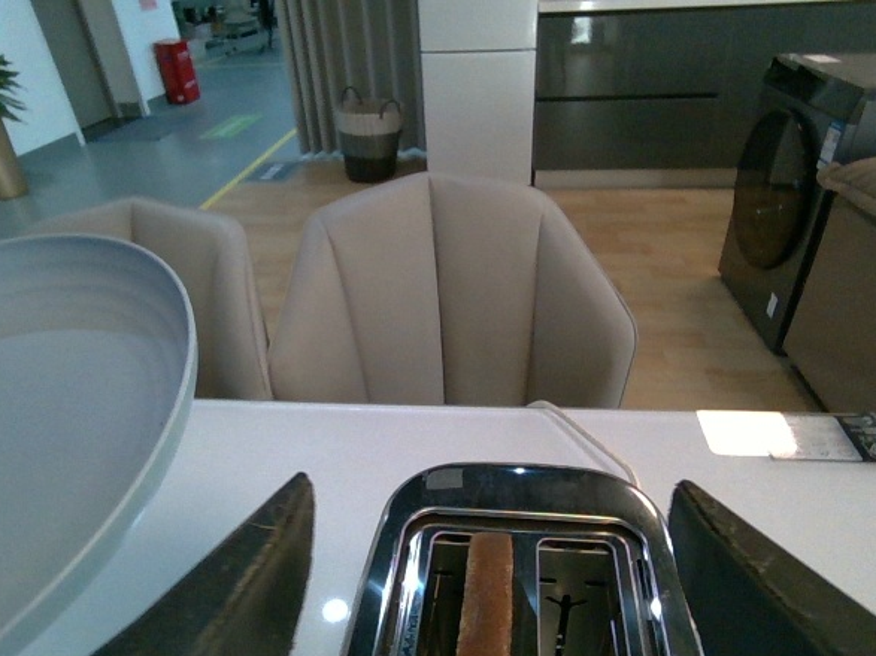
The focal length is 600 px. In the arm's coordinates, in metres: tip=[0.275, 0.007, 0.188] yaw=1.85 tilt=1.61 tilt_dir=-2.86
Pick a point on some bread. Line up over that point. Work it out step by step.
Bread: at (488, 625)
Where the gripper would land: below the image
Gap right in the image ≈ 0.002 m
Gap up in the image ≈ 0.061 m
Image right, in the arm's axes = (cos(yaw), sin(yaw)) = (cos(1.85), sin(1.85)) = (-0.276, 0.961)
Image up, in the arm's axes = (-sin(yaw), cos(yaw)) = (-0.961, -0.276)
Move = gap right * image right + gap up * image up = 0.002 * (-0.276, 0.961) + 0.061 * (-0.961, -0.276) = (-0.059, -0.015) m
Goal = tip + move = (0.275, 0.007) + (-0.059, -0.015) = (0.216, -0.008) m
Distance to move = sqrt((-0.059)^2 + (-0.015)^2) = 0.061 m
Lined up before moving (within 0.02 m)? 0.061 >= 0.02, so no
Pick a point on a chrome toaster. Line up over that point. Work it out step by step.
Chrome toaster: at (523, 498)
Where the gripper would land: below the image
Gap right in the image ≈ 0.024 m
Gap up in the image ≈ 0.162 m
Image right, in the arm's axes = (cos(yaw), sin(yaw)) = (cos(1.85), sin(1.85)) = (-0.276, 0.961)
Image up, in the arm's axes = (-sin(yaw), cos(yaw)) = (-0.961, -0.276)
Move = gap right * image right + gap up * image up = 0.024 * (-0.276, 0.961) + 0.162 * (-0.961, -0.276) = (-0.162, -0.022) m
Goal = tip + move = (0.275, 0.007) + (-0.162, -0.022) = (0.113, -0.015) m
Distance to move = sqrt((-0.162)^2 + (-0.022)^2) = 0.163 m
Lined up before moving (within 0.02 m)? 0.163 >= 0.02, so no
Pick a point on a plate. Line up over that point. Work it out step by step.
Plate: at (58, 431)
Where the gripper would land: below the image
Gap right in the image ≈ -0.148 m
Gap up in the image ≈ 0.094 m
Image right, in the arm's axes = (cos(yaw), sin(yaw)) = (cos(1.85), sin(1.85)) = (-0.276, 0.961)
Image up, in the arm's axes = (-sin(yaw), cos(yaw)) = (-0.961, -0.276)
Move = gap right * image right + gap up * image up = -0.148 * (-0.276, 0.961) + 0.094 * (-0.961, -0.276) = (-0.049, -0.168) m
Goal = tip + move = (0.275, 0.007) + (-0.049, -0.168) = (0.226, -0.161) m
Distance to move = sqrt((-0.049)^2 + (-0.168)^2) = 0.175 m
Lined up before moving (within 0.02 m)? 0.175 >= 0.02, so no
